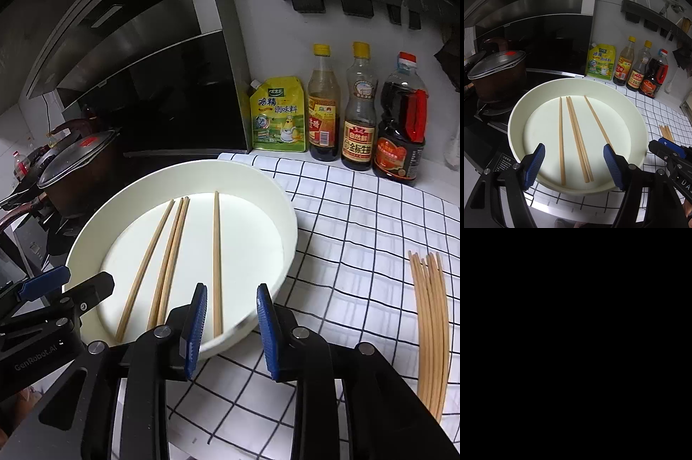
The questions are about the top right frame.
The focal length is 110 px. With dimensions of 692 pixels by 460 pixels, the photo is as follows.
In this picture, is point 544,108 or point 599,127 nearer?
point 599,127

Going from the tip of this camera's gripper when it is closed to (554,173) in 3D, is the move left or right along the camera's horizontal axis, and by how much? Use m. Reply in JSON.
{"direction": "left", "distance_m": 0.038}

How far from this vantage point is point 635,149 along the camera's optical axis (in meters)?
0.204

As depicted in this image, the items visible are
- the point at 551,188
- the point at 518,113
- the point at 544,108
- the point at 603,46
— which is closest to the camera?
the point at 551,188

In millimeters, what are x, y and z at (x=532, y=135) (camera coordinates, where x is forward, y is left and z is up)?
(223, 102, -47)

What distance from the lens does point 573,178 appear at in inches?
6.72

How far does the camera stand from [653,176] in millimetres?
62

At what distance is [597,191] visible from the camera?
4.42 inches

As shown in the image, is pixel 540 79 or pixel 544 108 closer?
pixel 544 108

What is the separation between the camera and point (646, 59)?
34.4cm

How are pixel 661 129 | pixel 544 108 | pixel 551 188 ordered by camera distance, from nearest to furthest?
pixel 551 188, pixel 544 108, pixel 661 129

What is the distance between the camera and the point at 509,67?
197 mm

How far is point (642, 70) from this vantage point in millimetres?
396

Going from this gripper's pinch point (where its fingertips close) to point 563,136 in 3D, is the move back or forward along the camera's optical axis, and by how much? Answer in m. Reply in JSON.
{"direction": "forward", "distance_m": 0.103}

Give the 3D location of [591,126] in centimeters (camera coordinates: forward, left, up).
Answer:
(26.1, -3.2, -2.9)

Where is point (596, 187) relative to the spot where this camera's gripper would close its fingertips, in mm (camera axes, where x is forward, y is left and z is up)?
(25, -39, -90)

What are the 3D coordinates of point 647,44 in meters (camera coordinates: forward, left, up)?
(0.311, -0.296, 0.296)

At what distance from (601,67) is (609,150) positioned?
46.2 centimetres

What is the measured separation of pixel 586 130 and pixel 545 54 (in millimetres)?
416

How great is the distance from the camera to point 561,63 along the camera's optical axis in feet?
1.526

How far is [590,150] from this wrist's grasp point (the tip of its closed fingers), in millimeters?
99

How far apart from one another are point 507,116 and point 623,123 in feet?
1.078

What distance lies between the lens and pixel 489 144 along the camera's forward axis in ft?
0.676

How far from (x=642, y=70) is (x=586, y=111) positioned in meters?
0.344

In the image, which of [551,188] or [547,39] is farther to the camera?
[547,39]

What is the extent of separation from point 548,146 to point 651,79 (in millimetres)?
485

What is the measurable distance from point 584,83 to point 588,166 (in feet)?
0.754
